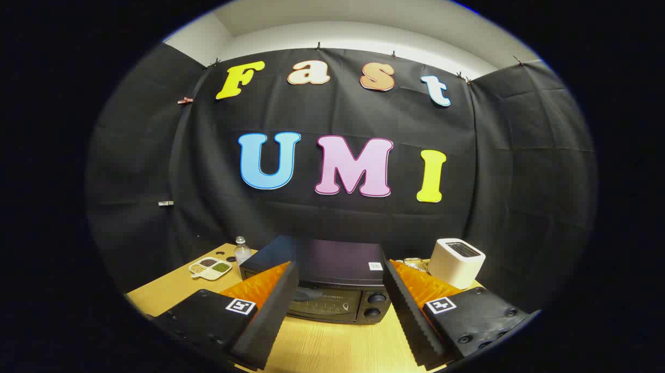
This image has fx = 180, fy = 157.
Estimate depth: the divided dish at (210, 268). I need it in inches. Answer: 18.7 in
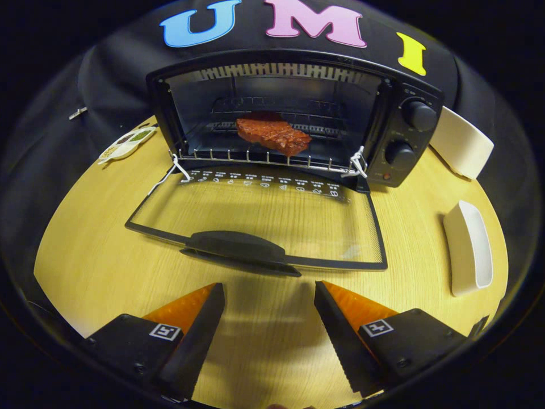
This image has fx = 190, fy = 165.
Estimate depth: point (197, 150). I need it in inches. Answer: 10.0 in
